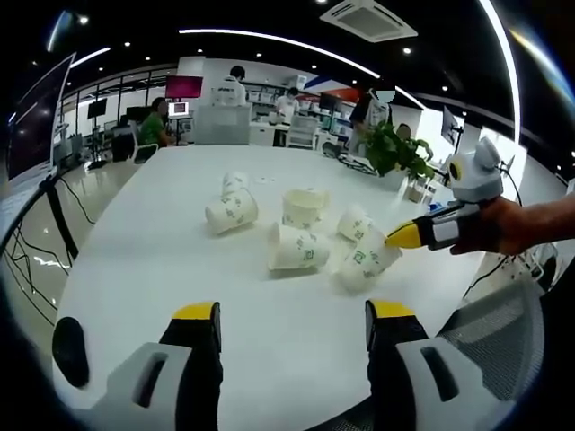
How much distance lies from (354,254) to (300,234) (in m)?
0.085

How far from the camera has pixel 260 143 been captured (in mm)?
2516

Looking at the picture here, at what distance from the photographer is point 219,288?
0.244 metres

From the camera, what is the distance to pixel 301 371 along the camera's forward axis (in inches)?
6.33

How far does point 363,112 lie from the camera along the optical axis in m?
1.406

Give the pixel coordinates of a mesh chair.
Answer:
(503, 341)

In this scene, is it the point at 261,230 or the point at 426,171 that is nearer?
the point at 261,230

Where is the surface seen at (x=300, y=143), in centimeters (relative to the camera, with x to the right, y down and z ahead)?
(12.5, -112.0, 277.3)

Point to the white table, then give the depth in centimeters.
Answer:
(135,269), 22.2 centimeters

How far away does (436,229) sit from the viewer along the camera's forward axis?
0.614 feet

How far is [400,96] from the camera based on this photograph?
13.363ft

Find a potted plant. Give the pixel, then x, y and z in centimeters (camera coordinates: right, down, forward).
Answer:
(395, 148), at (45.0, -29.4, 70.3)

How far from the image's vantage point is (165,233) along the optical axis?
12.30 inches

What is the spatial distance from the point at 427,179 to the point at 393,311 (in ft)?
2.898

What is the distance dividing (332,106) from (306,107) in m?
0.778

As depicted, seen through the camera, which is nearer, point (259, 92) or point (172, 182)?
point (172, 182)

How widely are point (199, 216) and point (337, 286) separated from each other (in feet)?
1.030

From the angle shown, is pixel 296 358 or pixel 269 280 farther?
pixel 269 280

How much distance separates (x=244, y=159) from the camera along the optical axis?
0.825 meters

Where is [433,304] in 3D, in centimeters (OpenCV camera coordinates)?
(26.4, 16.6, 25.4)
